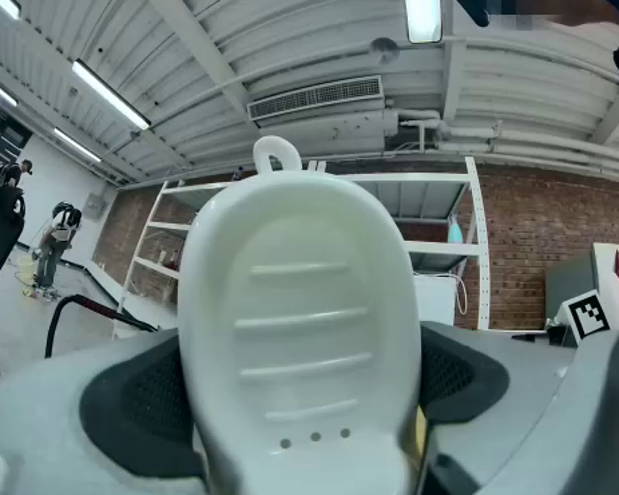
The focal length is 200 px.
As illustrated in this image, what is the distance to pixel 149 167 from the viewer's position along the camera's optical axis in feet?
10.770

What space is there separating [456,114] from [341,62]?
3.897 feet

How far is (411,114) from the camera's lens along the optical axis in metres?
1.398

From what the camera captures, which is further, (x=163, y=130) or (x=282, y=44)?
(x=163, y=130)

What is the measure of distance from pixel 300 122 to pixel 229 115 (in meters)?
0.989

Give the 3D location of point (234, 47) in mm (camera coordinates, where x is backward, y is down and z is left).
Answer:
(-1144, -1659, 623)

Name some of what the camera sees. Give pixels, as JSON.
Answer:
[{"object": "white oval plastic soap dish", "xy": [297, 345]}]

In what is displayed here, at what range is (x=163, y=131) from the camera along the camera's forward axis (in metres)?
2.254

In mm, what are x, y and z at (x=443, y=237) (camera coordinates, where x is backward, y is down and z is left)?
(-1475, -64, -1089)

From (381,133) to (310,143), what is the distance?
688 mm

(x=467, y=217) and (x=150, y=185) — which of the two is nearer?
(x=467, y=217)

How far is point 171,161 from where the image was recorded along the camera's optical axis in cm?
275.8

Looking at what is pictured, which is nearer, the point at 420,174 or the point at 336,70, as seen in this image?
the point at 420,174

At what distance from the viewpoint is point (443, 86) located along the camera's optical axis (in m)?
1.174

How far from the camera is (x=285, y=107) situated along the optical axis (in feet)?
4.828

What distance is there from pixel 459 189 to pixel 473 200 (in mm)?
200

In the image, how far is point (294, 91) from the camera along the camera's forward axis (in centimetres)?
137.5

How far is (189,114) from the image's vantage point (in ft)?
6.307
